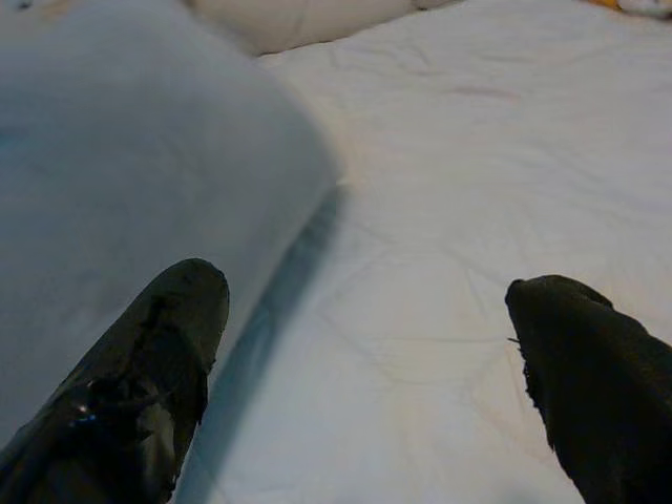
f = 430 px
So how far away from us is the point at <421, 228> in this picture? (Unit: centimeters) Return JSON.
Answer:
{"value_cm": 36.6}
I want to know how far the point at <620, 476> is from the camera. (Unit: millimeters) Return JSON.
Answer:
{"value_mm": 65}
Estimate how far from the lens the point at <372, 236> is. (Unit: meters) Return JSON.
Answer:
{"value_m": 0.373}
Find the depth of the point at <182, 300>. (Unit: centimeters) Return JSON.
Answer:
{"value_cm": 8.0}
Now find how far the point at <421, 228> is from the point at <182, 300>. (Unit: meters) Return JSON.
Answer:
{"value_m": 0.305}
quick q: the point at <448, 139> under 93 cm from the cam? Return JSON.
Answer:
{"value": true}
